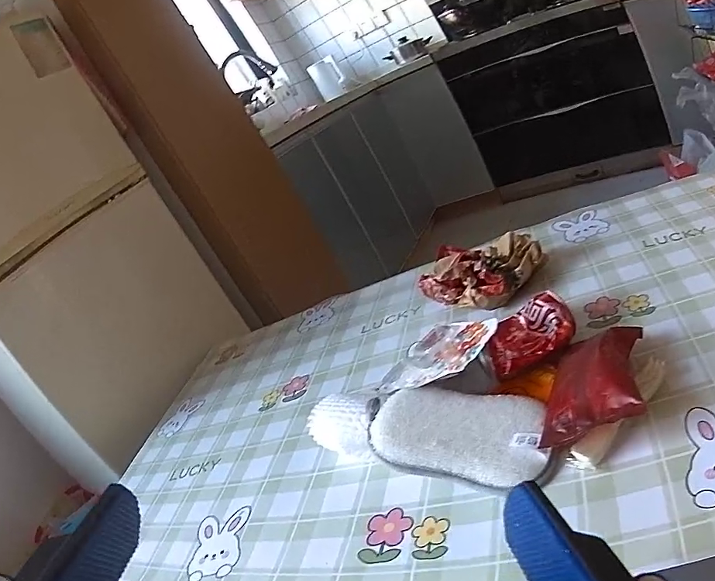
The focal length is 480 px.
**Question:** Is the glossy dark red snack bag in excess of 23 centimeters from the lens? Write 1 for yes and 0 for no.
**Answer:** 1

